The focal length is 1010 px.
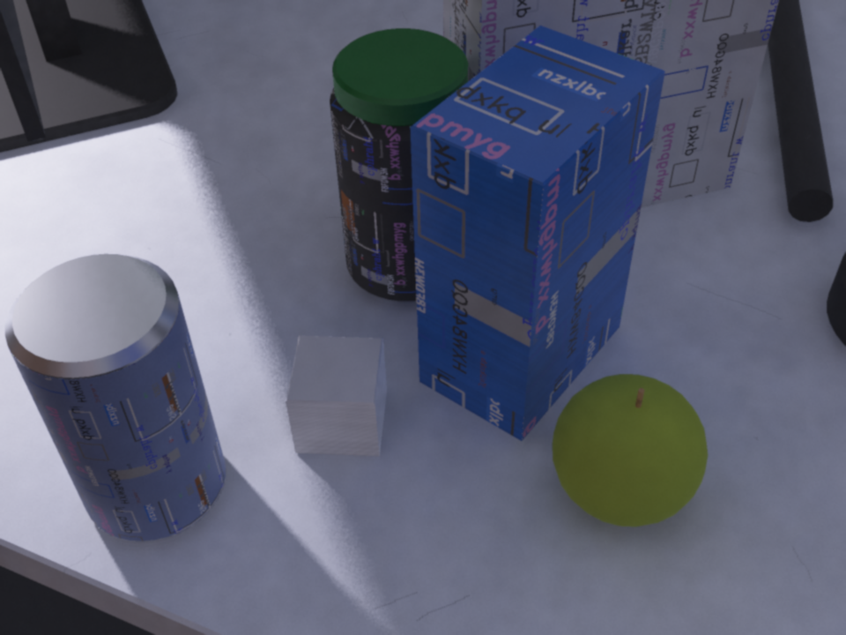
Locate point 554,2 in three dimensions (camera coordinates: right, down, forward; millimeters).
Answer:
(63, -152, 486)

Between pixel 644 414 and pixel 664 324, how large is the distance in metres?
0.130

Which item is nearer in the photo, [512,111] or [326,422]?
[512,111]

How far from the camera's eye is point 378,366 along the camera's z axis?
47.1cm

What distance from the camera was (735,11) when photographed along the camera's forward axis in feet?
1.713

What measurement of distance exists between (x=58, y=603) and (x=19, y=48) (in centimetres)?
88.2

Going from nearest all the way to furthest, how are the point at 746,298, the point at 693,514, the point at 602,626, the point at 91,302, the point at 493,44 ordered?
the point at 91,302
the point at 602,626
the point at 693,514
the point at 493,44
the point at 746,298

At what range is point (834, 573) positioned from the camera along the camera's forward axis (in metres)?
0.437

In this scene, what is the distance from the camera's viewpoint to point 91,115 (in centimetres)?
66.6

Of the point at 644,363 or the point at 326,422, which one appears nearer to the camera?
the point at 326,422

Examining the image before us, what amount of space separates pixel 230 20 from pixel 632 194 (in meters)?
0.424

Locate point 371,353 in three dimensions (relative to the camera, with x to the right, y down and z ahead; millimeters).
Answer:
(-24, 17, 476)

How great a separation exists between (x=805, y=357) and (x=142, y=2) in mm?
547

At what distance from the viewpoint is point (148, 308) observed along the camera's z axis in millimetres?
386

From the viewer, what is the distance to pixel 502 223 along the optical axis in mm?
401

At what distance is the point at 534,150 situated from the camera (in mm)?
387

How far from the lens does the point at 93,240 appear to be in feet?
1.956
